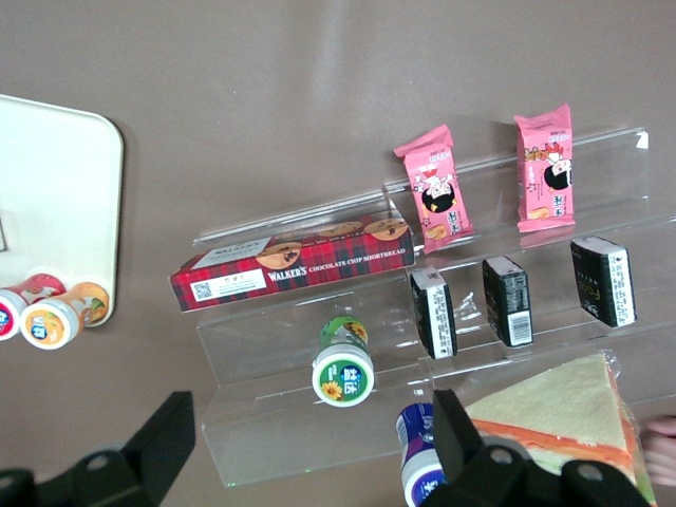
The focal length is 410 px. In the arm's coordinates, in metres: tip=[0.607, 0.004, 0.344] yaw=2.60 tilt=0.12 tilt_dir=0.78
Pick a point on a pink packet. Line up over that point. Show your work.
Pink packet: at (428, 157)
Going straight down, the gripper lands at: (340, 249)
Gap right in the picture ~ 0.088 m
Gap up in the picture ~ 0.083 m
Picture right, in the arm's axes = (cos(yaw), sin(yaw)) = (cos(2.60), sin(2.60)) = (-0.857, 0.516)
Picture up, in the arm's axes = (-sin(yaw), cos(yaw)) = (-0.516, -0.857)
Move = gap right * picture right + gap up * picture up = 0.088 * (-0.857, 0.516) + 0.083 * (-0.516, -0.857) = (-0.118, -0.026) m
Goal = tip + move = (0.607, 0.004) + (-0.118, -0.026) = (0.489, -0.022) m
Distance to move = sqrt((-0.118)**2 + (-0.026)**2) = 0.121 m
Lined up before the move (within 0.02 m)? 0.121 >= 0.02, so no
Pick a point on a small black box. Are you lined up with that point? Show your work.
Small black box: at (505, 280)
Going straight down, the gripper lands at: (340, 249)
Gap right in the picture ~ 0.147 m
Gap up in the picture ~ -0.023 m
Picture right, in the arm's axes = (cos(yaw), sin(yaw)) = (cos(2.60), sin(2.60)) = (-0.857, 0.516)
Picture up, in the arm's axes = (-sin(yaw), cos(yaw)) = (-0.516, -0.857)
Move = gap right * picture right + gap up * picture up = 0.147 * (-0.857, 0.516) + (-0.023) * (-0.516, -0.857) = (-0.114, 0.096) m
Goal = tip + move = (0.607, 0.004) + (-0.114, 0.096) = (0.493, 0.100) m
Distance to move = sqrt((-0.114)**2 + 0.096**2) = 0.149 m
Lined up (within 0.02 m)? 0.149 >= 0.02, so no
